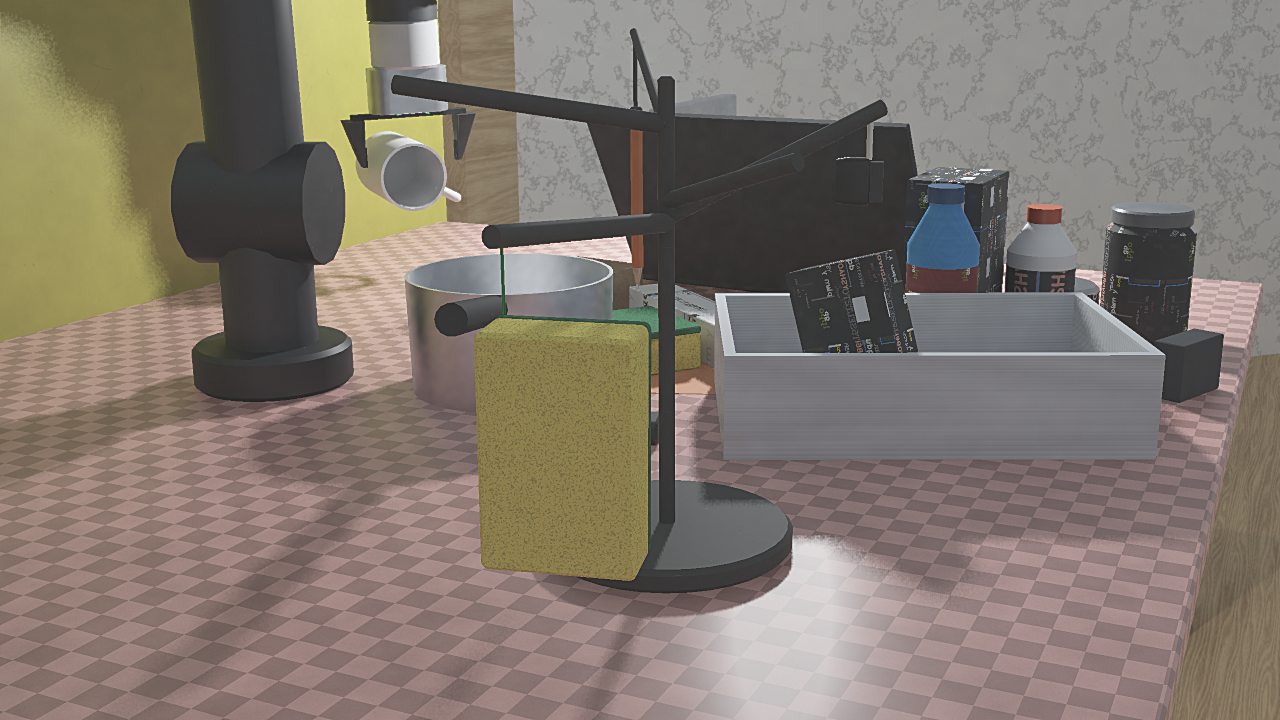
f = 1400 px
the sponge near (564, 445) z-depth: 63.1 cm.
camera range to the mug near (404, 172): 160.3 cm.
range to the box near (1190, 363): 110.2 cm.
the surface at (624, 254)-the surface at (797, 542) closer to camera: The surface at (797, 542).
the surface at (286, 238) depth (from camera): 110.3 cm.
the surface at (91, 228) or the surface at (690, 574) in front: The surface at (690, 574).
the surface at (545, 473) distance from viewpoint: 63.6 cm.
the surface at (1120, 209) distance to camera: 125.9 cm.
